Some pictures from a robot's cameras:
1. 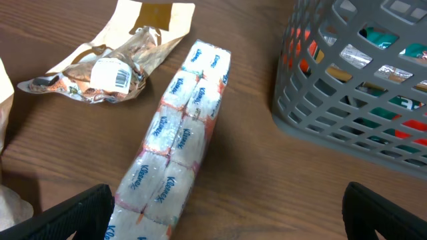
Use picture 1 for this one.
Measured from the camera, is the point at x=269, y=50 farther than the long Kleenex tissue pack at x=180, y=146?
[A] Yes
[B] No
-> [A] Yes
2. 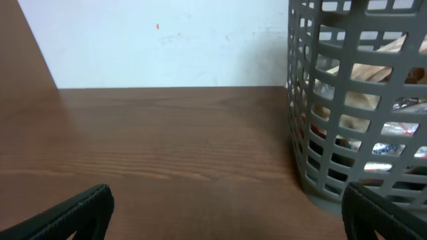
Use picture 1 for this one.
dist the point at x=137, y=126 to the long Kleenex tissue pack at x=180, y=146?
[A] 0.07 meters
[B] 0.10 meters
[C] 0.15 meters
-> [B] 0.10 meters
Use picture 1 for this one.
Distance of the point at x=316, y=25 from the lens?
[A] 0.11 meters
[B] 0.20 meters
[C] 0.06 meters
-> [B] 0.20 meters
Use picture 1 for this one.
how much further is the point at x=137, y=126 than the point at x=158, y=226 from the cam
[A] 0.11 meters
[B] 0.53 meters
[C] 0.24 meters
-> [A] 0.11 meters
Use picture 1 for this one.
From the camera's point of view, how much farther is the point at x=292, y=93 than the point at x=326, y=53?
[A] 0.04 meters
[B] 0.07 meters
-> [B] 0.07 meters
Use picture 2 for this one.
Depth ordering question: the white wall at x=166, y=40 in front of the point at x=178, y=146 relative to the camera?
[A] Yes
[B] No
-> [B] No
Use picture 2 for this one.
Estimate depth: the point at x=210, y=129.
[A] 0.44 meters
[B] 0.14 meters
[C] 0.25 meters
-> [A] 0.44 meters
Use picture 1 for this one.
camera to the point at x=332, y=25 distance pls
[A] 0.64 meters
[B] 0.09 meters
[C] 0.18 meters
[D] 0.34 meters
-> [C] 0.18 meters
